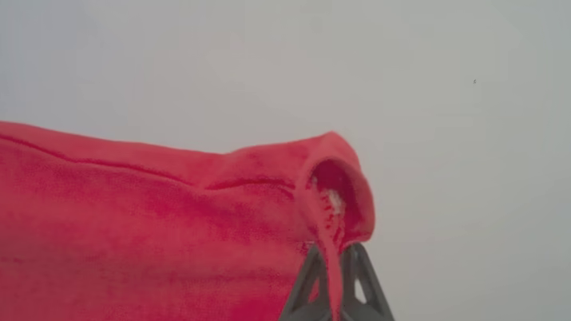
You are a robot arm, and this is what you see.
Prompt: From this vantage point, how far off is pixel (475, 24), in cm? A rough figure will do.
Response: 36 centimetres.

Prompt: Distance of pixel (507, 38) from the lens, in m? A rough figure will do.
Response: 0.36 metres.

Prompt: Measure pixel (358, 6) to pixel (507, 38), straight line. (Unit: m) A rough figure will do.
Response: 0.14 metres.

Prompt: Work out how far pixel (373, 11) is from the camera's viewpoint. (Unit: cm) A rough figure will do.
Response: 38 centimetres.

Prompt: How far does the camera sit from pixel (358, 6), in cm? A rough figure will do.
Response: 38 centimetres.

